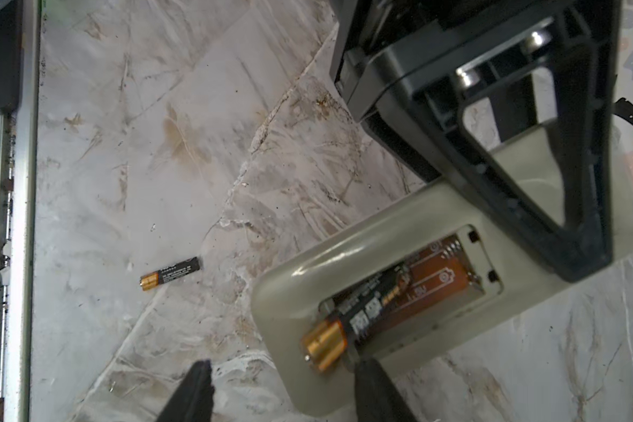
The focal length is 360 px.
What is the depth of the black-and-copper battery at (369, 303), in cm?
11.5
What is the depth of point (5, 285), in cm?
24.9
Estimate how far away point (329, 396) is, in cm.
12.1
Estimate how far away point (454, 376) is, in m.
0.34
